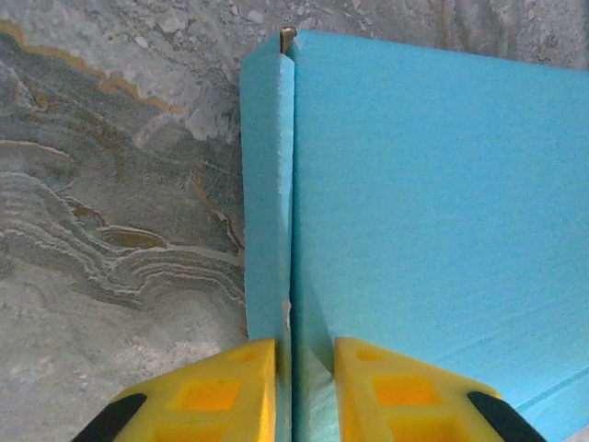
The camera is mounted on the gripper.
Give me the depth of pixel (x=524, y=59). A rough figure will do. 16cm.
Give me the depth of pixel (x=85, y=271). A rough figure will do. 9cm.
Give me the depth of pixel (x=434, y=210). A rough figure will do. 12cm.
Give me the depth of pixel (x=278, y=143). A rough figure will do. 8cm.
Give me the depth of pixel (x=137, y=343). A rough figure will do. 10cm.
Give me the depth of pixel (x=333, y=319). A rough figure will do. 10cm.
